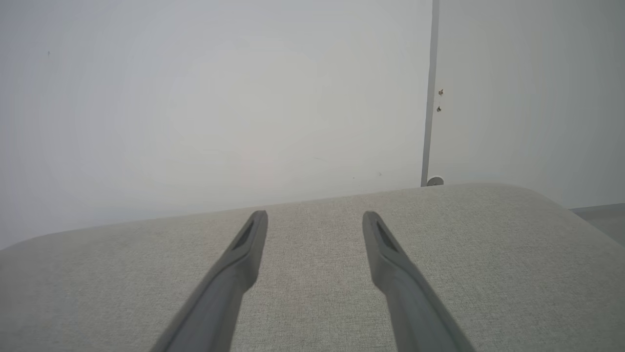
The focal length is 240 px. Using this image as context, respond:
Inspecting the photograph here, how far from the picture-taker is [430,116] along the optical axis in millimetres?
558

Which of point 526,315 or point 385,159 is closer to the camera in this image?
point 526,315

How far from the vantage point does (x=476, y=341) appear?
19.0 cm

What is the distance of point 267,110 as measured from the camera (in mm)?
527

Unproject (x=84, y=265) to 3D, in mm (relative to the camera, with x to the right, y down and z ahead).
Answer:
(-350, 140, 359)

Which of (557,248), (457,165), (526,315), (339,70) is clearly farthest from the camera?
(457,165)

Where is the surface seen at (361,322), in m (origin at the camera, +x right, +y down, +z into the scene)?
(0.045, 0.133, 0.216)

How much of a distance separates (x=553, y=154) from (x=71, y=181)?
1216 mm

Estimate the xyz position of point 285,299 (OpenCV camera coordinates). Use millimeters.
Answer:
(-27, 129, 248)

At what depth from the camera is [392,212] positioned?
1.192 ft

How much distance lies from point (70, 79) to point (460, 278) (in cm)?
77.5

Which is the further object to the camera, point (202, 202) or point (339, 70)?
point (202, 202)

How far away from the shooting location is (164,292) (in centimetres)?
28.1

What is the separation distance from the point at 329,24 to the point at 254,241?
492mm

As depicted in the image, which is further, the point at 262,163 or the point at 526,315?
the point at 262,163

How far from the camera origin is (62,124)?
52.2 centimetres

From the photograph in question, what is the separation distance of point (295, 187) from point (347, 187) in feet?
0.430

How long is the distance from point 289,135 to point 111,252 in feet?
1.267

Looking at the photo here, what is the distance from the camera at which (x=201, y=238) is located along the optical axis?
1.218 feet

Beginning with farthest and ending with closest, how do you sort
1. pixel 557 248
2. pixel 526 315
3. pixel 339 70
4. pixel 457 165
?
1. pixel 457 165
2. pixel 339 70
3. pixel 557 248
4. pixel 526 315

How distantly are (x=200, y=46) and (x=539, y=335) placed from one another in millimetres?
636

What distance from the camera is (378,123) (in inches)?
21.31

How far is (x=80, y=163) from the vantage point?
56.1cm
